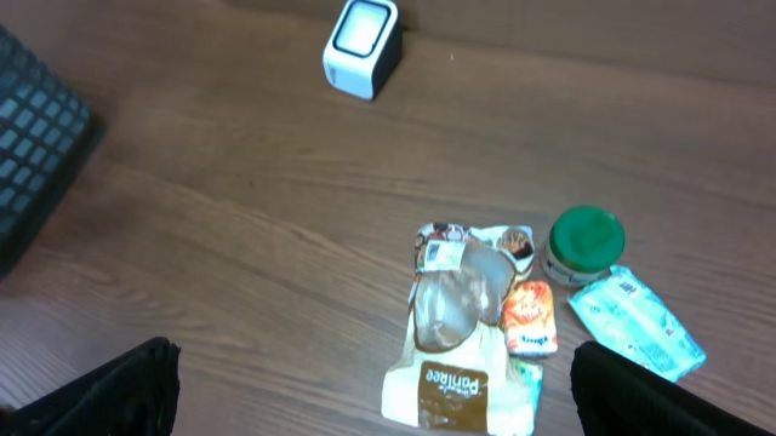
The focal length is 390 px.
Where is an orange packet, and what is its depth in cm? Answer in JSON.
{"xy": [529, 307], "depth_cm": 41.8}
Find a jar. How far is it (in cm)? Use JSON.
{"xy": [583, 247], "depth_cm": 37.7}
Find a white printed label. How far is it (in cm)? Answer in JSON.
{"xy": [443, 250], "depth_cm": 45.5}
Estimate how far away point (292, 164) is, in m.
0.589
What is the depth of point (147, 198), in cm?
61.8
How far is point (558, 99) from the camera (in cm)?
54.4
